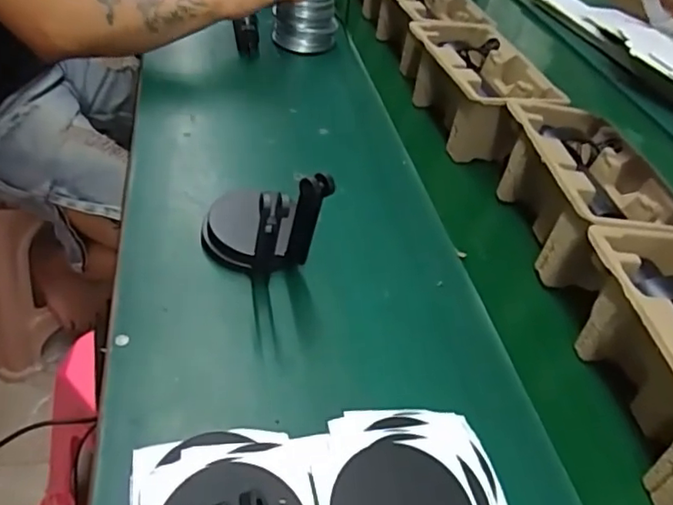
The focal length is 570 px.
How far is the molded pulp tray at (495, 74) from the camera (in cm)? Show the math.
Edge pixels: (411, 22), (510, 142)
Actual size ≈ 22.8 cm
Apparent size = sqrt((510 - 411)^2 + (142 - 22)^2) = 156 px
Distance = focal length * actual size / apparent size = 570 * 22.8 / 156 = 83.3 cm
